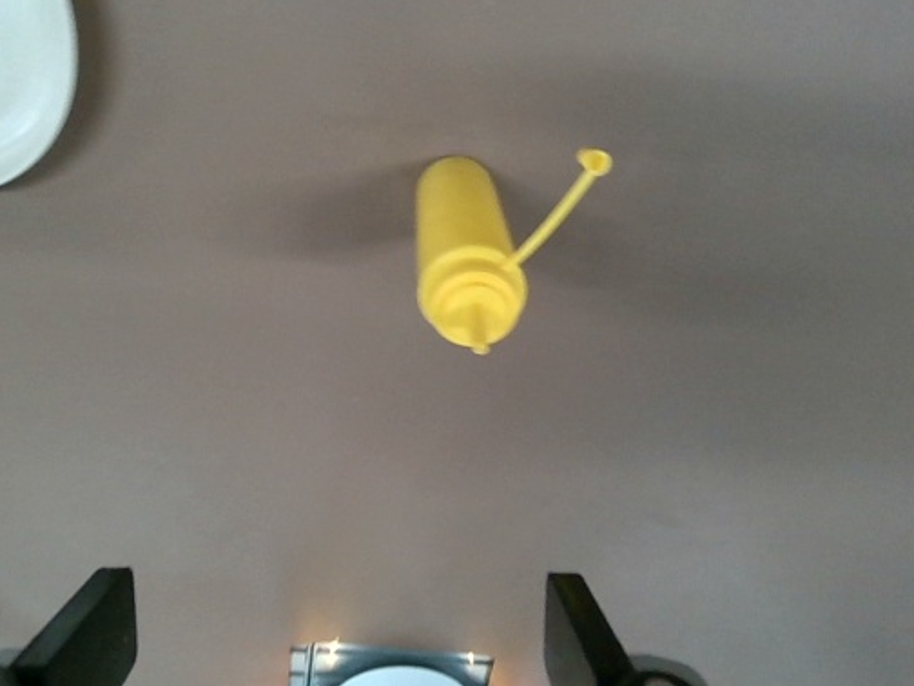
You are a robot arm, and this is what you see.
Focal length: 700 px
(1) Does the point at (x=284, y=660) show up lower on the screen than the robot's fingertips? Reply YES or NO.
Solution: YES.
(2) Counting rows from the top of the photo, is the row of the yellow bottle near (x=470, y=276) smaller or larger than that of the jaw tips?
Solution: Smaller.
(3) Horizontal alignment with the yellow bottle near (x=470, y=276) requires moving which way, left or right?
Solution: right
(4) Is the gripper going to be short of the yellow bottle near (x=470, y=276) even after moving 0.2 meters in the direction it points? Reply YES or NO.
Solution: NO.
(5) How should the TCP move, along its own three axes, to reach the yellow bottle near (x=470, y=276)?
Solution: Right: 0.046 meters, up: 0.068 meters, forward: 0.146 meters.
